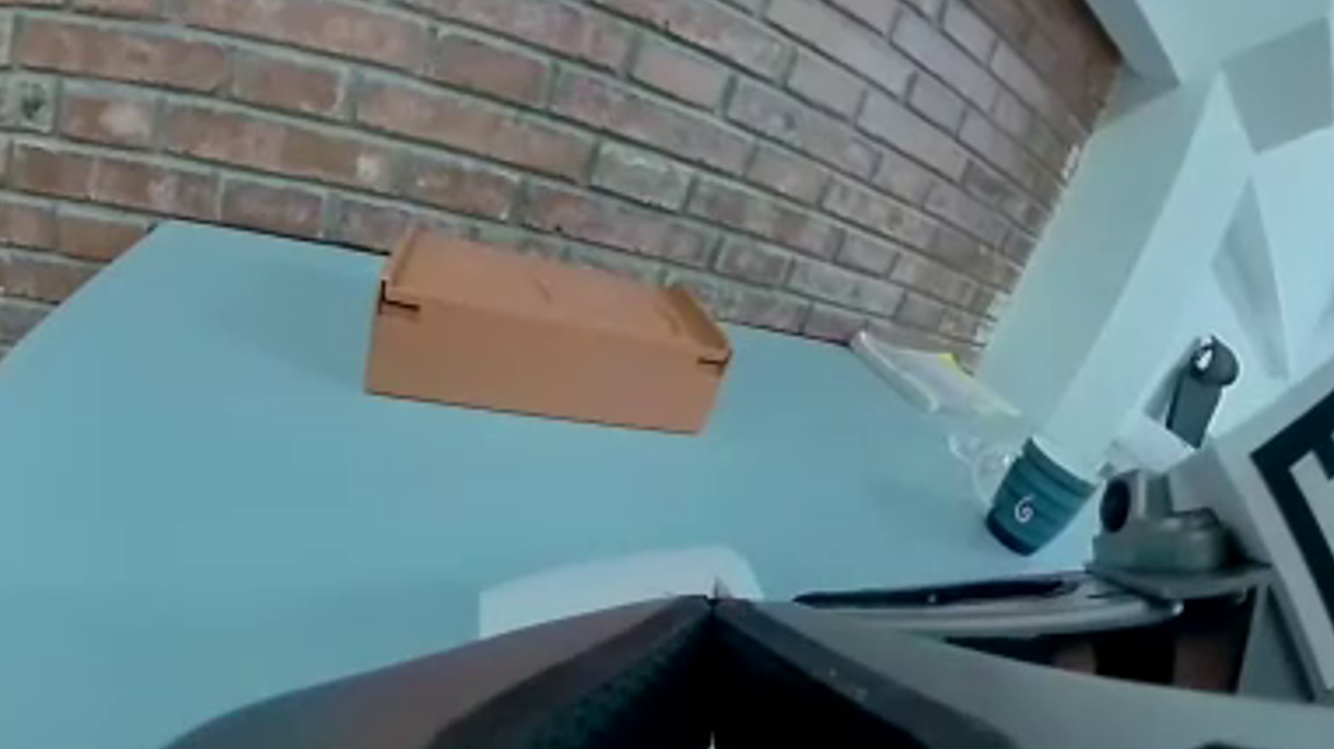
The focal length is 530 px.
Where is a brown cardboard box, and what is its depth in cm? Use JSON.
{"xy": [481, 327], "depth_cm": 30.5}
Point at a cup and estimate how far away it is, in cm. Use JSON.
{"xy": [1041, 495], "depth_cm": 38.4}
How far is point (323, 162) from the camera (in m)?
0.416
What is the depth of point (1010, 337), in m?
0.907
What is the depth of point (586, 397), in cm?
35.4
